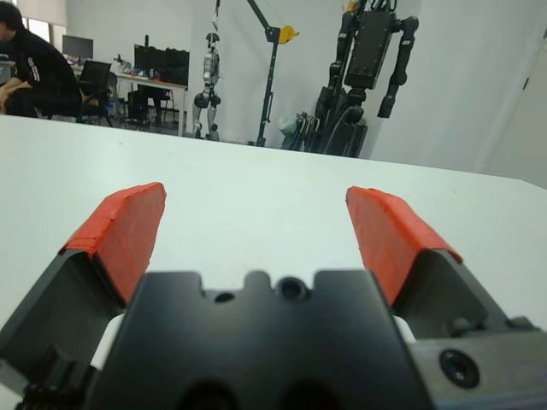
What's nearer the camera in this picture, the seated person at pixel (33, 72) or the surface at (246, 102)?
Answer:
the seated person at pixel (33, 72)
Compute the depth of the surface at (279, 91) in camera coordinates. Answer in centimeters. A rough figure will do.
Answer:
309 centimeters
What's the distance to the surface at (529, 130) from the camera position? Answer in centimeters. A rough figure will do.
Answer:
232 centimeters
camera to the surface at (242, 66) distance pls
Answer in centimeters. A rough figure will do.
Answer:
299 centimeters
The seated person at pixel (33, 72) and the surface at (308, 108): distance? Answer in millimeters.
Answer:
2631 millimeters
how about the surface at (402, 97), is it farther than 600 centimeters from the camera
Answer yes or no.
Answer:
no
